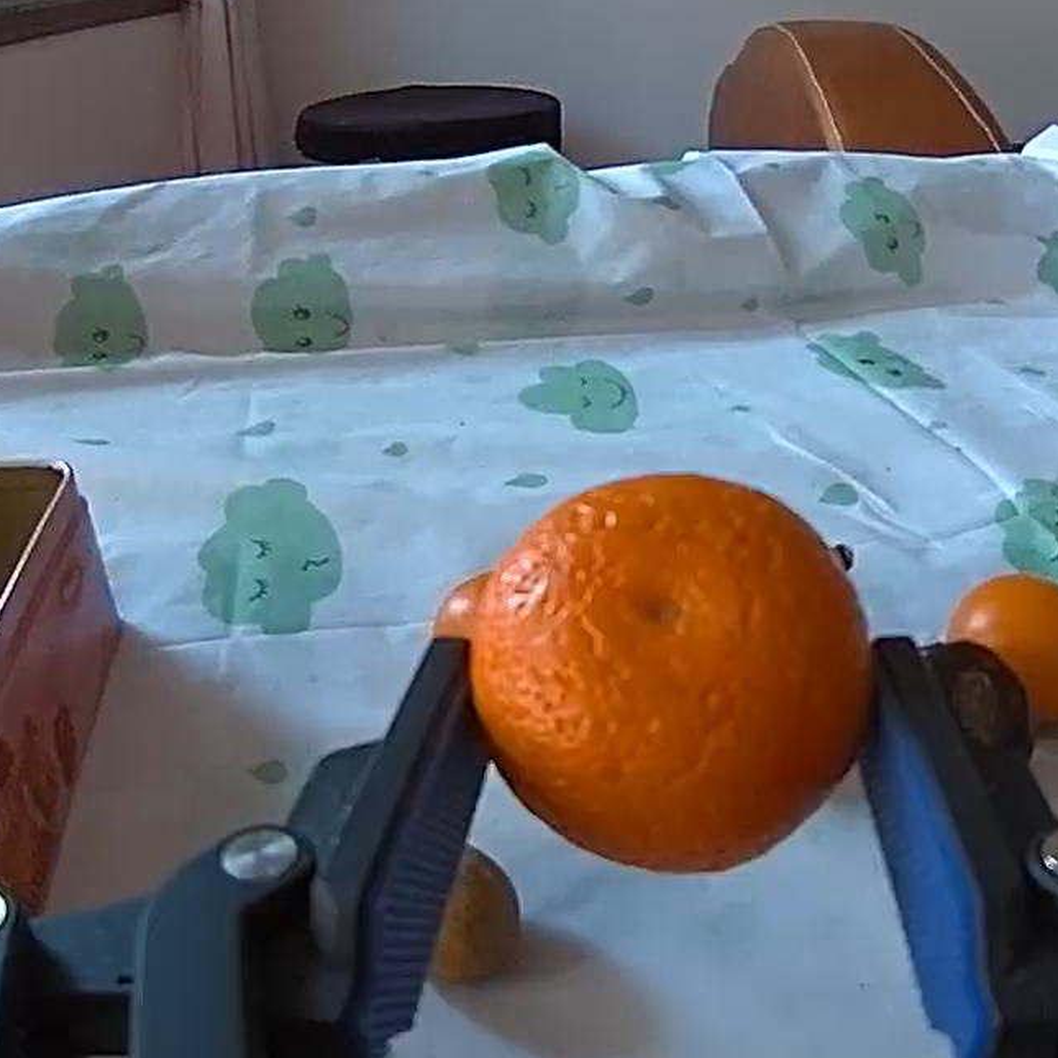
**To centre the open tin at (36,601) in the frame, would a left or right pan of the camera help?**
left

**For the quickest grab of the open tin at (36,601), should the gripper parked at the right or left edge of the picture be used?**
left

